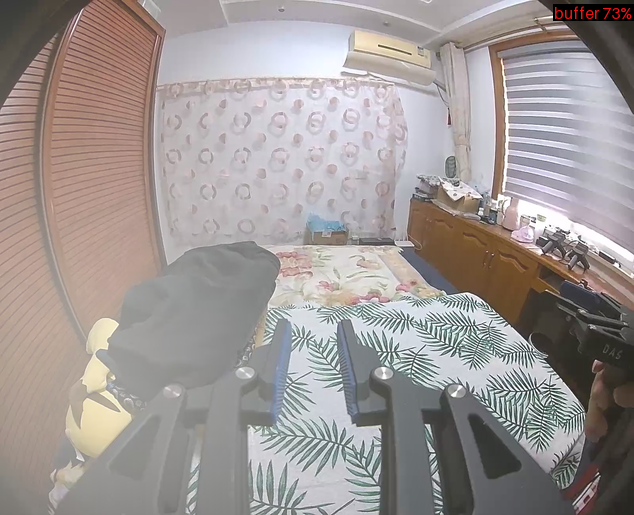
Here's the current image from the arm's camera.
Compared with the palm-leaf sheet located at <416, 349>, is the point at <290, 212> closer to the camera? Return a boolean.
false
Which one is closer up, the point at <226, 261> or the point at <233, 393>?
the point at <233, 393>
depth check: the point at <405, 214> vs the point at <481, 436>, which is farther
the point at <405, 214>
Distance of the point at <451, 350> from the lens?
362 millimeters
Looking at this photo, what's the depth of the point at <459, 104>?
1588 millimeters
